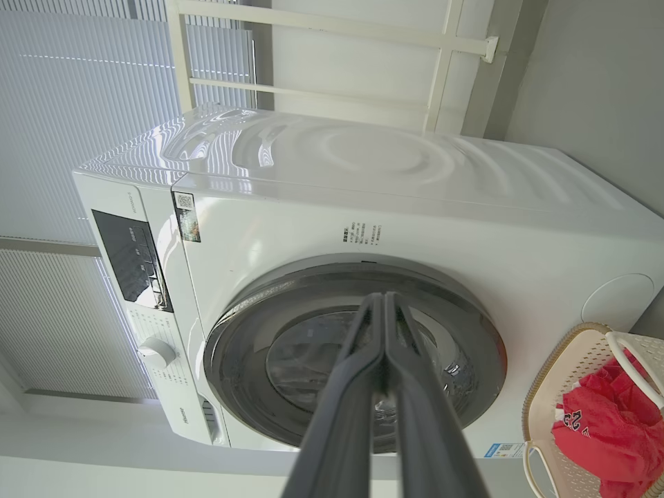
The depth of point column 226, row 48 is 117 centimeters.
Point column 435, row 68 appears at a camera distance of 116 centimeters.
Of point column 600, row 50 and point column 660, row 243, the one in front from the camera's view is point column 660, row 243.
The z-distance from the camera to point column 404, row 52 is 113 centimeters.
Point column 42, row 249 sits 156 centimeters from the camera.
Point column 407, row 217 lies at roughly 42 centimeters from the camera.
